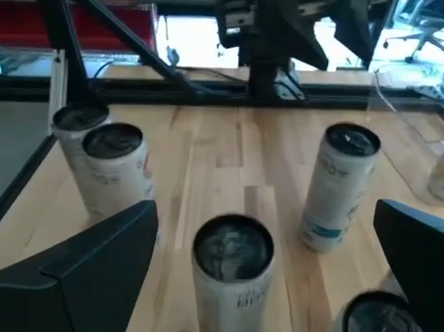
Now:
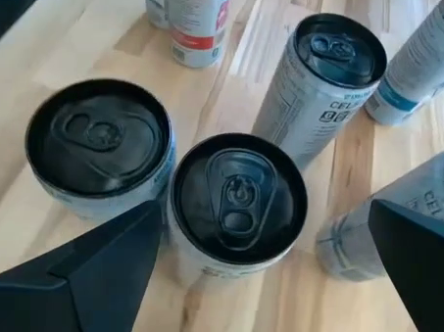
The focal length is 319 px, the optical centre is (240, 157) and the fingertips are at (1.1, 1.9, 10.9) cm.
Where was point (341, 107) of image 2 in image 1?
[248, 295]
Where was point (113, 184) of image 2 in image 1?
out of view
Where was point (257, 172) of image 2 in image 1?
out of view
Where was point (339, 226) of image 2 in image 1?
out of view
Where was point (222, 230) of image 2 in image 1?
out of view
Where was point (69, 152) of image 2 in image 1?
out of view
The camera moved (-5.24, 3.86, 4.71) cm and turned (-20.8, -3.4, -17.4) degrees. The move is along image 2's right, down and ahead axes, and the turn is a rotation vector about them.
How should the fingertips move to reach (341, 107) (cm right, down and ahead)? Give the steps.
In image 1: (248, 295)
Lens distortion: small
With the camera's turn undone = (248, 295) rotated by (20.8, 3.4, 17.4) degrees = (244, 172)
Parallax in x = 244 - 341 = -97 px
Pixels from centre = 244 - 240 = 4 px
Depth = (focal length * move right - pixels from centre * move ahead) / parallax = (319 * (-5.24) - 4 * 4.71) / (-97) = (-1671.56 - 18.84) / (-97) = -1690.4 / (-97) = 17.4 cm
Right of the camera = (x - centre x) * depth / focal length = (341 - 240) * 17.4 / 319 = 5.5 cm
Down from the camera = (y - centre y) * depth / focal length = (107 - 157) * 17.4 / 319 = -2.7 cm
From the fingertips = (right, down, depth) - fingertips = (5.5, -2.7, 17.4) - (1.1, 1.9, 10.9) = (4.4, -4.6, 6.5) cm
Would the fingertips close on that exact spot? no
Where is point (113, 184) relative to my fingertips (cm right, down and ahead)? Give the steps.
In image 1: out of view, so can't triangulate
Depth by eye ≈ 12.1 cm
Right of the camera = (x - centre x) * depth / focal length = (113 - 240) * 12.1 / 319 = -4.8 cm
Down from the camera = (y - centre y) * depth / focal length = (184 - 157) * 12.1 / 319 = 1.0 cm
From the fingertips = (right, down, depth) - fingertips = (-4.8, 1.0, 12.1) - (1.1, 1.9, 10.9) = (-5.9, -0.9, 1.2) cm
Would the fingertips close on that exact spot? no
